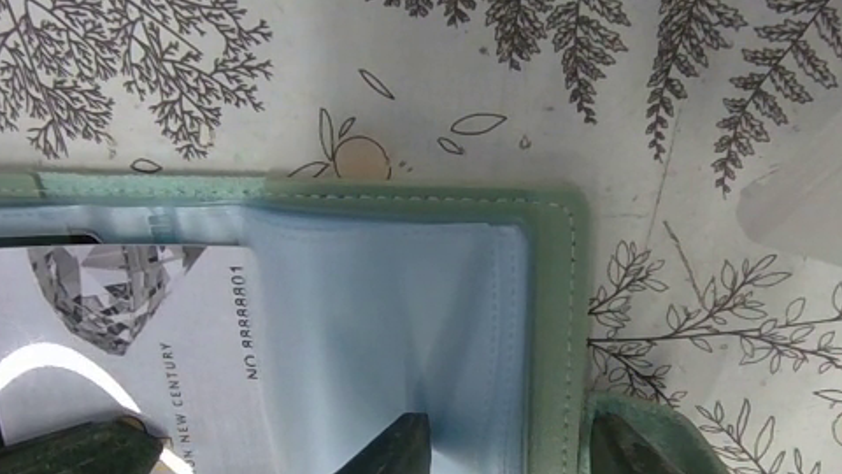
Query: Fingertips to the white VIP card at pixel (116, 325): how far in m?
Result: around 0.078 m
